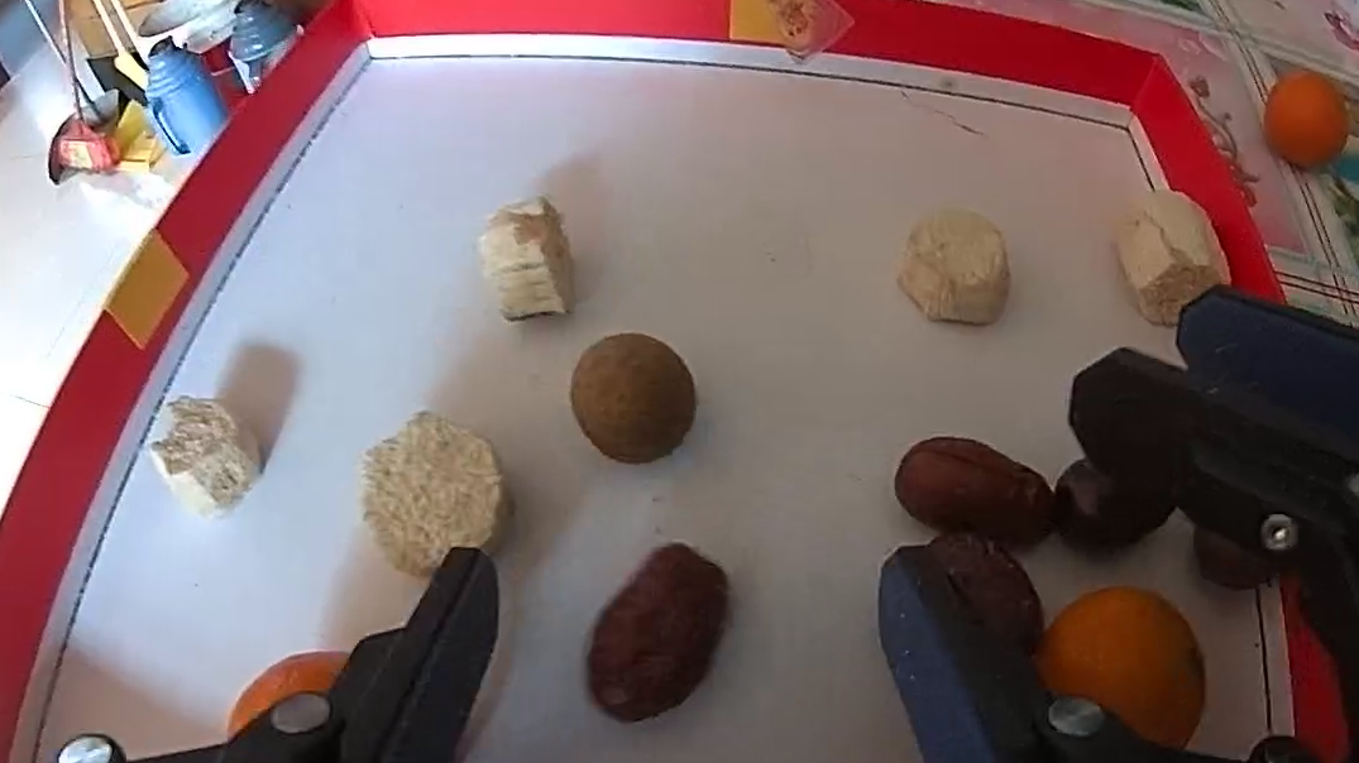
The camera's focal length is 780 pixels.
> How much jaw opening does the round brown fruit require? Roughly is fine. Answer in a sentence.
Side to side, the width of the round brown fruit is about 2 cm.
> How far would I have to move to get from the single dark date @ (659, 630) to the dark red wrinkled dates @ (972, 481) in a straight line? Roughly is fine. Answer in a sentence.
In the real scene, the single dark date and the dark red wrinkled dates are separated by 6 cm, point to point.
